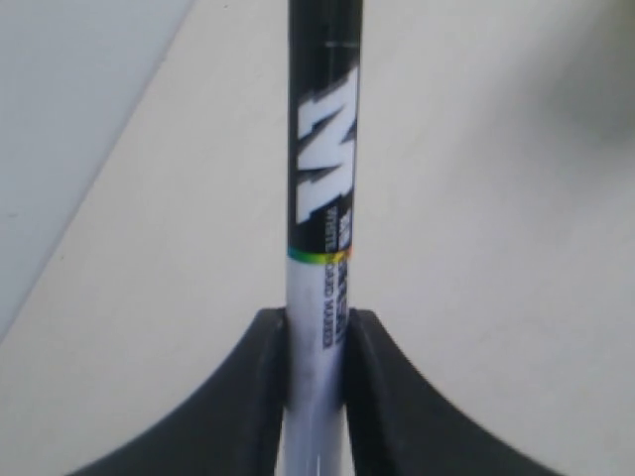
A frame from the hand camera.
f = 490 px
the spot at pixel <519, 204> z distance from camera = 8.7 inches
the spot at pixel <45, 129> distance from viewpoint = 12.8 inches
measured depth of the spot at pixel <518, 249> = 8.7 inches
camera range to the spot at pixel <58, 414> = 15.1 inches
